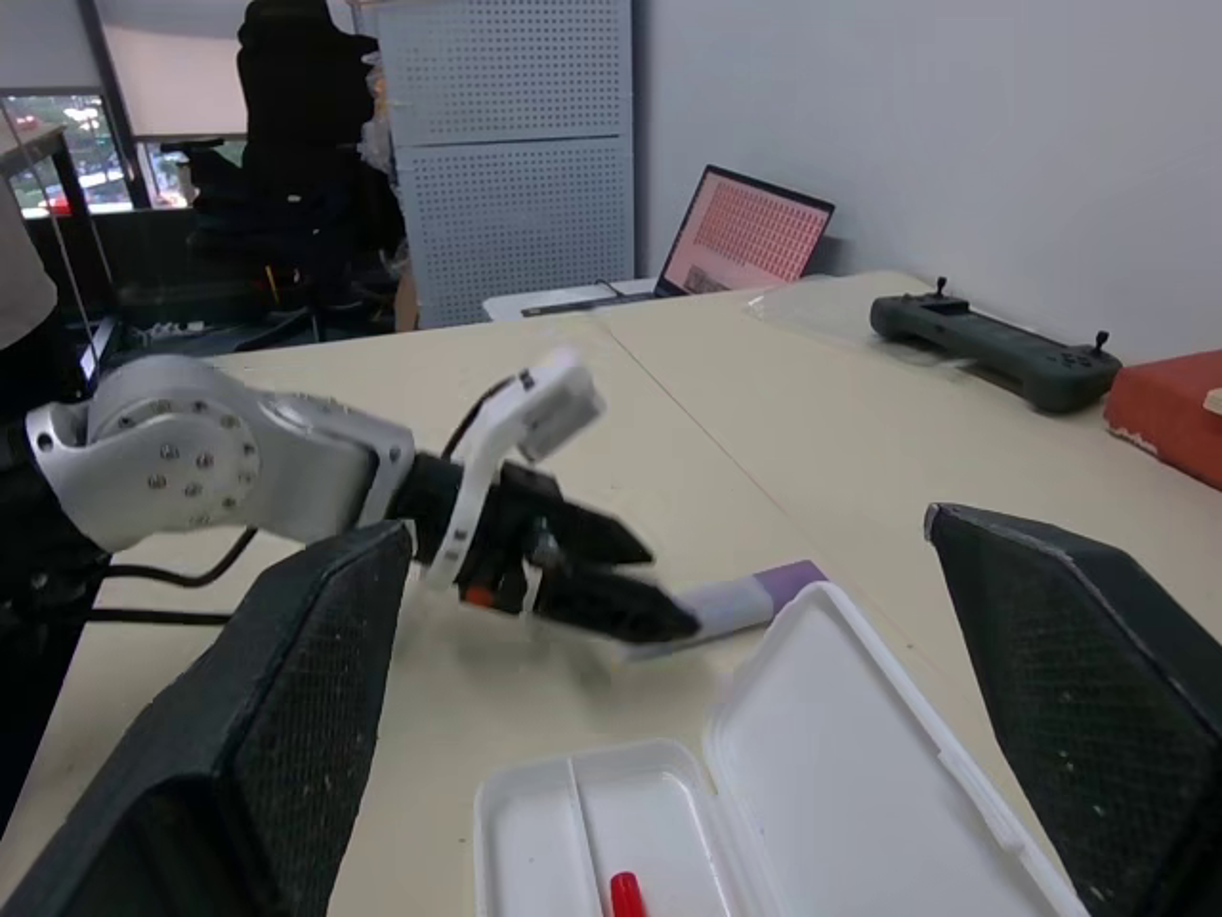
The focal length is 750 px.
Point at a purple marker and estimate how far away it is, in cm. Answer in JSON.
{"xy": [745, 602], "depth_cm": 37.2}
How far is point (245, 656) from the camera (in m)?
0.066
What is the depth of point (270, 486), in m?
0.282
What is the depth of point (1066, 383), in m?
0.559
